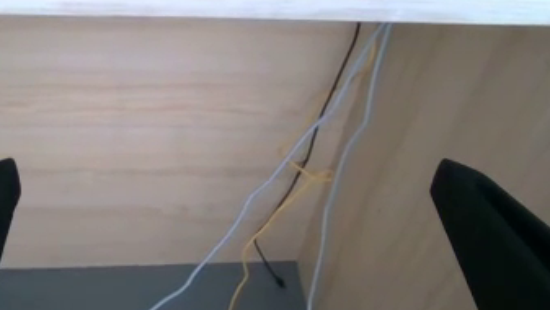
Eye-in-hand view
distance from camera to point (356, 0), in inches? 10.7 in.
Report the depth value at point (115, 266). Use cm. That's 124.4 cm.
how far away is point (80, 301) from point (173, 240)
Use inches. Roughly 9.9 in.
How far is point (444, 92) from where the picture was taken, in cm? Looks like 75.8 cm.
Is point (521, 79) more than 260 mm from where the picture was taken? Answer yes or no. yes
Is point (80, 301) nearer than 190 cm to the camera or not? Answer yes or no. yes
